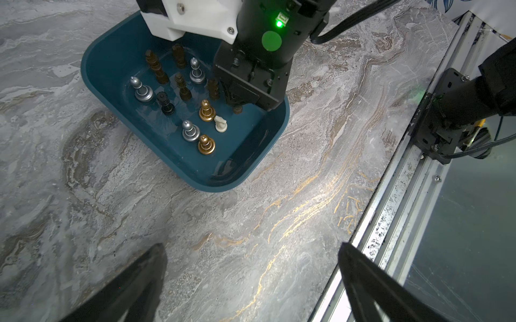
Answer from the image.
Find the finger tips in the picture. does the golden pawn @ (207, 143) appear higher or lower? higher
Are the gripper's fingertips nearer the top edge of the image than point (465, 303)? yes
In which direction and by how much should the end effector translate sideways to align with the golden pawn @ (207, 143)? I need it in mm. 65 mm to the left
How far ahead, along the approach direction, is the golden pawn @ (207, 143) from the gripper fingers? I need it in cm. roughly 16.5 cm
